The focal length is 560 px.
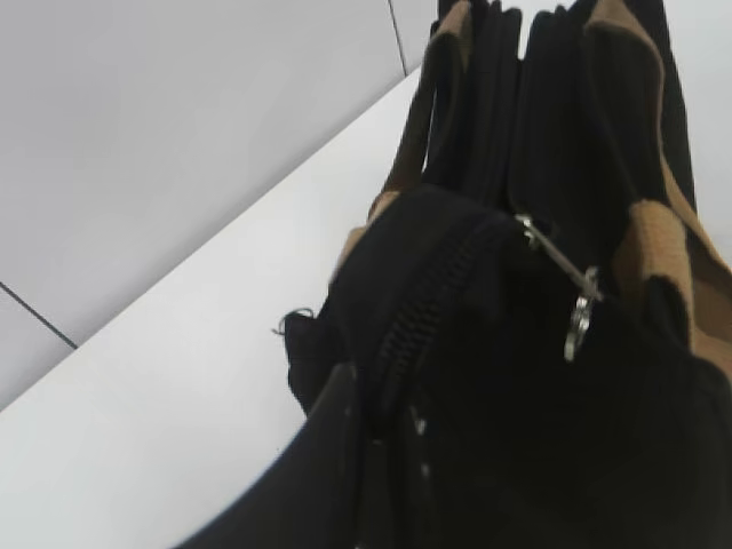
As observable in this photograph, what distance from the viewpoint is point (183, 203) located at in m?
0.507

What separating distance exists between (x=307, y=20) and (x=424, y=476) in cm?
52.8

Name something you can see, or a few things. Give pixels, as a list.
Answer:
- black bag [493,379]
- zipper [581,321]

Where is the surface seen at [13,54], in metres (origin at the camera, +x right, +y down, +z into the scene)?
(-0.232, -0.133, 0.369)

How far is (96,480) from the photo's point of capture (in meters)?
0.359

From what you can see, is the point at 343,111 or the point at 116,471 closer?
the point at 116,471

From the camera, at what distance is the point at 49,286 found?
1.455 ft

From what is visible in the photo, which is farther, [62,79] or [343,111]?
[343,111]

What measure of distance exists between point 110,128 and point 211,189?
0.109 m

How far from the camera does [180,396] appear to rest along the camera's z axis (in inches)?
14.90

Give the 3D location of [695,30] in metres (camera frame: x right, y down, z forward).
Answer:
(0.257, -0.180, 0.445)

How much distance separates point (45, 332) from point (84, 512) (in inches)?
6.75

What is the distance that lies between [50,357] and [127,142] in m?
0.189

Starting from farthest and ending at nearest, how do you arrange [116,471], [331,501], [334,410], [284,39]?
1. [284,39]
2. [116,471]
3. [334,410]
4. [331,501]

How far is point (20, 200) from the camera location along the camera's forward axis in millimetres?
406

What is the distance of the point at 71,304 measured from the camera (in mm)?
461

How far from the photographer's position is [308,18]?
0.535 meters

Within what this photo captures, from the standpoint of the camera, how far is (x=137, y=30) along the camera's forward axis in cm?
42.3
